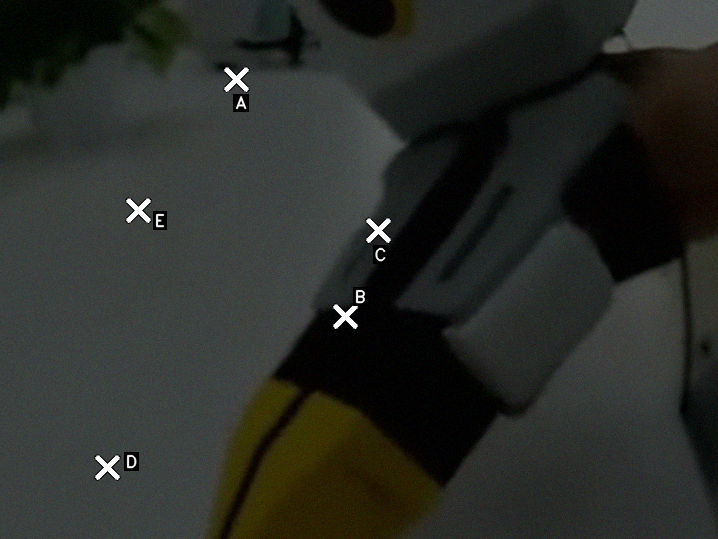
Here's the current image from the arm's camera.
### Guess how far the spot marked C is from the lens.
6.3 inches, roughly.

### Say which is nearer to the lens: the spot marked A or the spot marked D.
The spot marked D is closest.

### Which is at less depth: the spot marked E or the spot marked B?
The closer one is the spot marked B.

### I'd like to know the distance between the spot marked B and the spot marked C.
Roughly 1.2 inches in a straight line.

